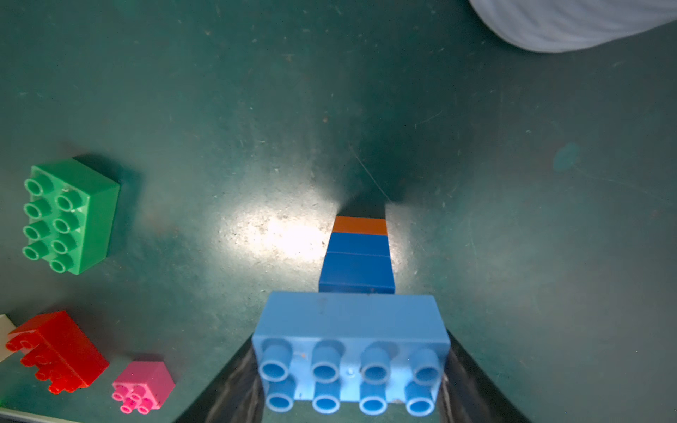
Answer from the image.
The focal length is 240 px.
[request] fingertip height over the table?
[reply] about 70 millimetres
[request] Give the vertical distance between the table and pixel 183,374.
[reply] about 0 millimetres
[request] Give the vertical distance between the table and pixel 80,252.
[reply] about 19 millimetres
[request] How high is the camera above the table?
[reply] about 139 millimetres
